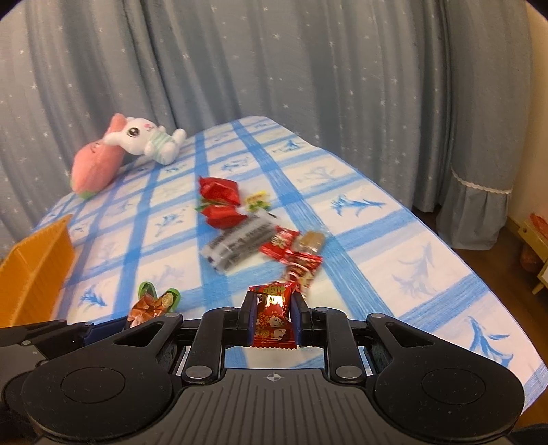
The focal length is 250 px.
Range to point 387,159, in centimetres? 104.2 cm.
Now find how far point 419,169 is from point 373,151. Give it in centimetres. 33.9 cm.
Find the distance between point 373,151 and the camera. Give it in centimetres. 104.9 cm.
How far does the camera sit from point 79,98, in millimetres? 576 mm.
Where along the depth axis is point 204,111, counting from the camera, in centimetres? 72.2 cm.
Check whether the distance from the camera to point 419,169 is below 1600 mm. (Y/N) Y.
